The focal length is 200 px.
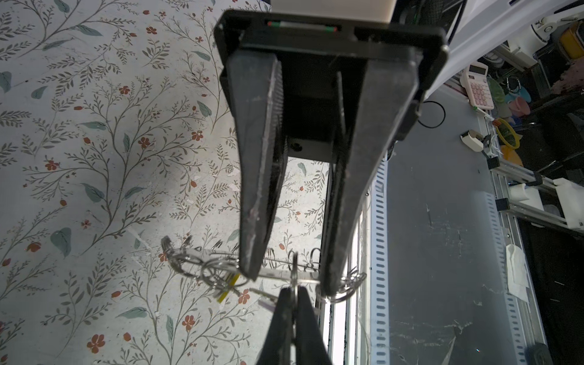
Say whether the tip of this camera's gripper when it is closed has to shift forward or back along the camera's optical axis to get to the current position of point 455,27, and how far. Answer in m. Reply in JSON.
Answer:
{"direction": "forward", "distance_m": 0.080}

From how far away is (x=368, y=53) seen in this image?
0.260ft

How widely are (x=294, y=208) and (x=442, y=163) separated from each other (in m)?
0.433

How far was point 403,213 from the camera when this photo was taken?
17.53 inches

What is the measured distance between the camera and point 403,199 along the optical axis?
0.457m

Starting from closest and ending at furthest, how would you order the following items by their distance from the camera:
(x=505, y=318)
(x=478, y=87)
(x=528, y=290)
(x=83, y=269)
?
(x=83, y=269)
(x=505, y=318)
(x=528, y=290)
(x=478, y=87)

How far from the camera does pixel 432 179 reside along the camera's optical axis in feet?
1.658

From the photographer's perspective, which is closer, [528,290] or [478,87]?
[528,290]

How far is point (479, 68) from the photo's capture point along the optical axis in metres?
0.698

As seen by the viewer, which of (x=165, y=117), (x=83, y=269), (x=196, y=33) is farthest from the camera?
(x=196, y=33)

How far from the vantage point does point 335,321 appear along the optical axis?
13.25 inches

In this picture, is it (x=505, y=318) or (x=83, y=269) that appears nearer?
(x=83, y=269)

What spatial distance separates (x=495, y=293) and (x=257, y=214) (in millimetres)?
659

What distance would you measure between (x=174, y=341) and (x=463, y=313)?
1.748ft

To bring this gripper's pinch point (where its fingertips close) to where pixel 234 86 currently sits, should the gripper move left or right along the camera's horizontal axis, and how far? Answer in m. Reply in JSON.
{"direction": "left", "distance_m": 0.022}

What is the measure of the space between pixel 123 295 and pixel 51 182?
0.166 meters

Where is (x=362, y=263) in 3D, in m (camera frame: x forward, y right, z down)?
(0.380, 0.129, 0.141)

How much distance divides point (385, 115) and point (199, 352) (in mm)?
337

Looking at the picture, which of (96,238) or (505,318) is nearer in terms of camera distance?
(96,238)

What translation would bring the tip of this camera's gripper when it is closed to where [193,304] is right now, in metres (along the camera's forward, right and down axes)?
(0.184, -0.133, 0.105)

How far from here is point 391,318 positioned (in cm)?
36.8

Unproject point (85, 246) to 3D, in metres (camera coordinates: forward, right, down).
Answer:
(0.259, -0.261, 0.076)

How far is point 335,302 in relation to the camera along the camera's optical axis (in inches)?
13.27

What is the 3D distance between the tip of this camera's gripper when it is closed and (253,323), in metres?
0.251

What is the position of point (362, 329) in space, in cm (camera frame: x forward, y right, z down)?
(34.5, 11.8, 23.1)

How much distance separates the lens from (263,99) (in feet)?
0.258

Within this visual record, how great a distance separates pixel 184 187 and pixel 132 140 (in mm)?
101
